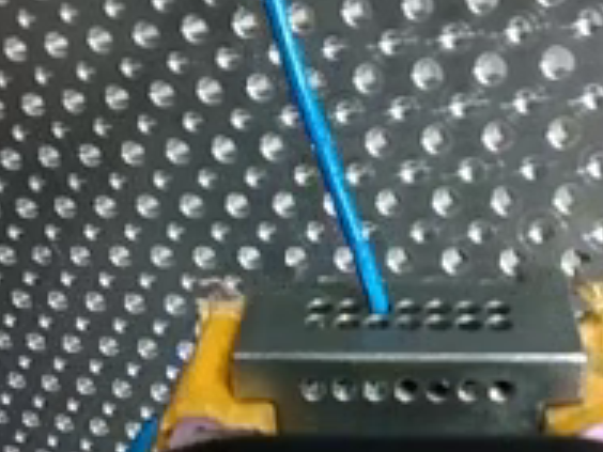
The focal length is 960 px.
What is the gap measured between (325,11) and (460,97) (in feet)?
0.17

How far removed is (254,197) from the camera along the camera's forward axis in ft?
1.16

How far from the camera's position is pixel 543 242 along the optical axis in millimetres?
302

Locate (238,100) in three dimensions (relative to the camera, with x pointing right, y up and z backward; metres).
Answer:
(-0.021, 0.043, -0.342)

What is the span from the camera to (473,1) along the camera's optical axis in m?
0.29

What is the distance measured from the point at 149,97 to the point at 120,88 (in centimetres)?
1.4

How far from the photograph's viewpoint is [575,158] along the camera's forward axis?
0.947 ft

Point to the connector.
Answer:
[402, 367]

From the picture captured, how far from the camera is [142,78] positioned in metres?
0.36

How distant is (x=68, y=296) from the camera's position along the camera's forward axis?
1.373ft

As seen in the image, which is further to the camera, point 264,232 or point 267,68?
point 264,232

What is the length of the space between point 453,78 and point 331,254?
8.0 cm

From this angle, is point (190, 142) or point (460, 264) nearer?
point (460, 264)

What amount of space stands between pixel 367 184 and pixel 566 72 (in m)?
0.08

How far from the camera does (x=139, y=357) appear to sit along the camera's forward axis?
1.348ft

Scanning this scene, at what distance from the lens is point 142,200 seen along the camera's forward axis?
38.2 cm

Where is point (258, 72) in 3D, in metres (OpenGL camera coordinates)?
(-0.014, 0.052, -0.335)

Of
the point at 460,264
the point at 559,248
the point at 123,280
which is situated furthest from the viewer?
the point at 123,280
